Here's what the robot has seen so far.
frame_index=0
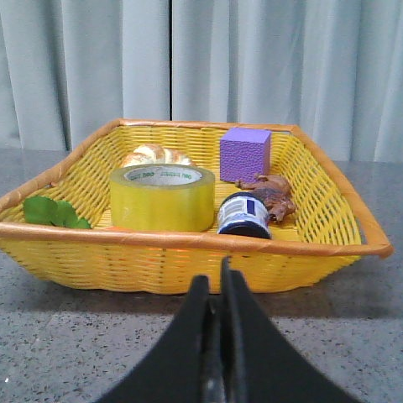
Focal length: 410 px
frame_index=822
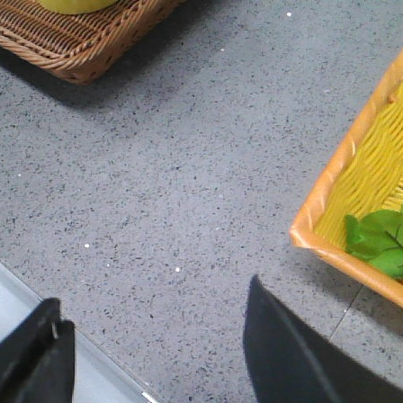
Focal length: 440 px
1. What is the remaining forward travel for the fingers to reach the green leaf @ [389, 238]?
153 mm
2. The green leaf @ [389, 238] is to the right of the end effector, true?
yes
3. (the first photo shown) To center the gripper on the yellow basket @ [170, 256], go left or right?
left
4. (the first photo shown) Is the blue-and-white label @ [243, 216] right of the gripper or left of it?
right
